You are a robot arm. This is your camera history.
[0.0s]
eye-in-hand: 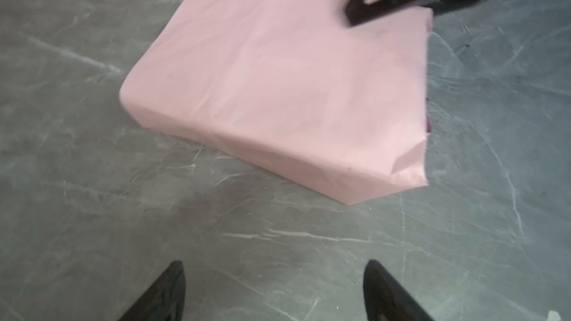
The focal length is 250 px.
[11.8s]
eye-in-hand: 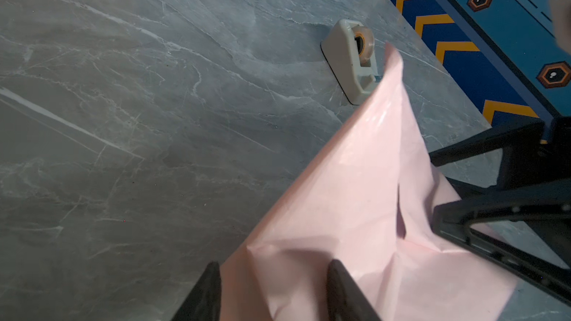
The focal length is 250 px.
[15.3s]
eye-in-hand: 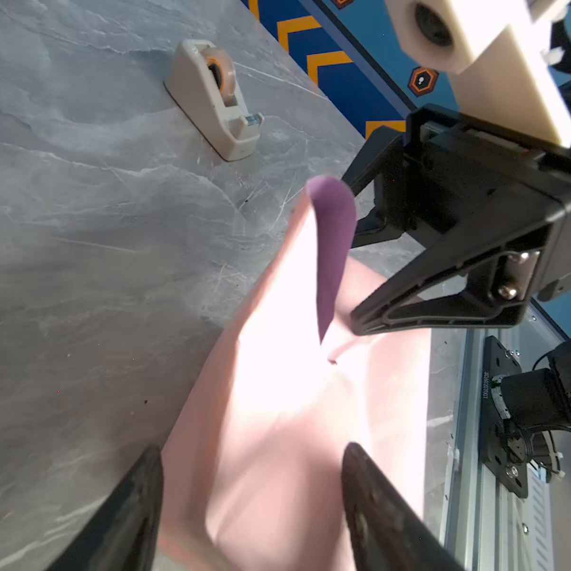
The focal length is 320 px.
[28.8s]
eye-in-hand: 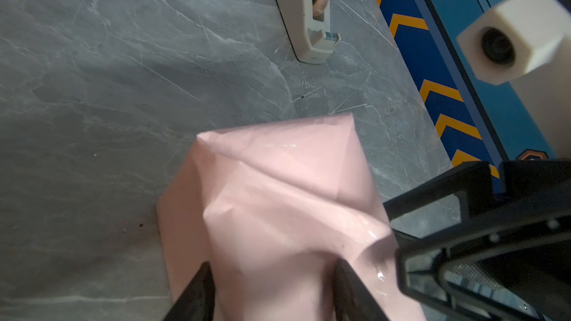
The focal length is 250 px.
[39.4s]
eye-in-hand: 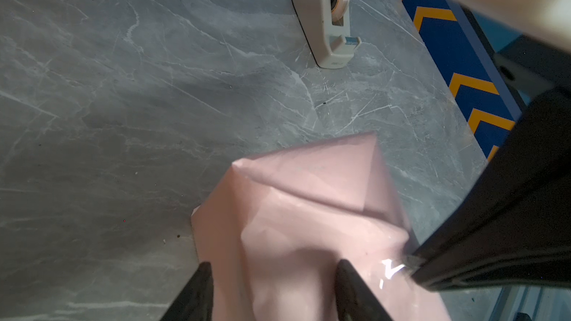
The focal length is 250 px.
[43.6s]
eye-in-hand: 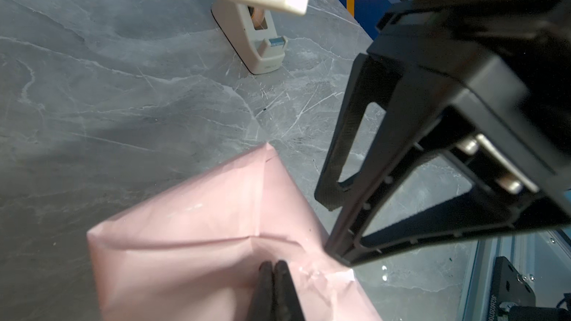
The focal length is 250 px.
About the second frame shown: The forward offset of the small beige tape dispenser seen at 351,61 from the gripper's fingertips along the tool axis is 29 centimeters.
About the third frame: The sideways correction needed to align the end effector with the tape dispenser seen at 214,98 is 4 centimeters left.
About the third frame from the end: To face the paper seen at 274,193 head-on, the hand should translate 0 centimeters right and 3 centimeters up.
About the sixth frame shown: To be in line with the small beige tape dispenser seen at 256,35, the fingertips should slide 2 centimeters left.
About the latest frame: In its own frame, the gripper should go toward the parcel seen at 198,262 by 3 centimeters left and 1 centimeter up.
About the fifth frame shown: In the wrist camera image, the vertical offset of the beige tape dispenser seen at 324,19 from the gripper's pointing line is 7 centimeters up.
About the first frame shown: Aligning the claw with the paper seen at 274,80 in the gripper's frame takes 0 centimeters right and 4 centimeters up.
